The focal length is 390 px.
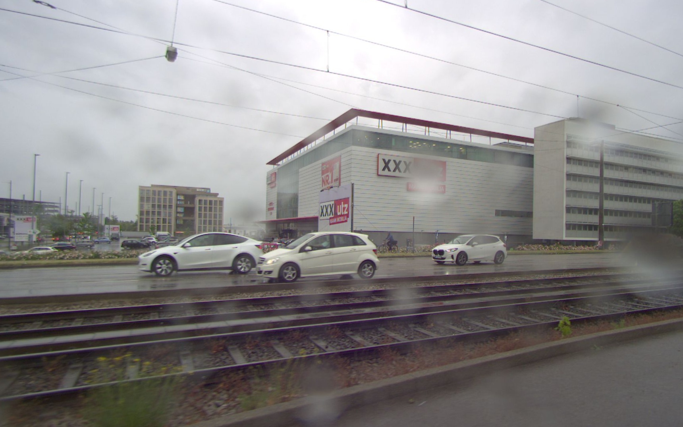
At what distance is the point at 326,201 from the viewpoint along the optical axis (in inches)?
1538

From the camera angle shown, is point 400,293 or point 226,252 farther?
point 226,252

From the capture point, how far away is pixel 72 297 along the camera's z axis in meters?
8.87

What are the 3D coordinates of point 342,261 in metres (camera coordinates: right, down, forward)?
(0.03, 1.56, 13.04)

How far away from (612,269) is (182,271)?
18.1 metres

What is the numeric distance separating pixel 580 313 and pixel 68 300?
11.2 m

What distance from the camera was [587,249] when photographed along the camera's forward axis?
3975cm

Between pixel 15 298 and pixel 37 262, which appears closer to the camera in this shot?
pixel 15 298

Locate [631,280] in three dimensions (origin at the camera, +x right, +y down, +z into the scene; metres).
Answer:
(9.83, 2.18, 13.26)

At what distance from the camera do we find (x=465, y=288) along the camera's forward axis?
11793mm

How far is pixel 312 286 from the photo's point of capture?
11121 mm

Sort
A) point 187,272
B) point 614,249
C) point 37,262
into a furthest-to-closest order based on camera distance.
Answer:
point 614,249 > point 37,262 > point 187,272

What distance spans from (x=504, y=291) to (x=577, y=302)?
70.0 inches

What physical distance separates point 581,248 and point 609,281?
3035 cm

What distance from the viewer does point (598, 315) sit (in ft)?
25.5

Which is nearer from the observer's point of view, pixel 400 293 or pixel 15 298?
pixel 15 298

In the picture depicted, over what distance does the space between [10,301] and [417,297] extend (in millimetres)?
9096

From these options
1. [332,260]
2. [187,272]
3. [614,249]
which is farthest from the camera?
[614,249]

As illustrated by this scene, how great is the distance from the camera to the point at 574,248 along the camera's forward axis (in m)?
38.8

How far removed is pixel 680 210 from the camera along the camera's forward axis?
5677 centimetres

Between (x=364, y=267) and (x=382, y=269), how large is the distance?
2.28ft

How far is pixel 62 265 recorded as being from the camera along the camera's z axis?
2107cm

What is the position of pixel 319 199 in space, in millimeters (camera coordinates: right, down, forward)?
(-2295, -1341, 40721)
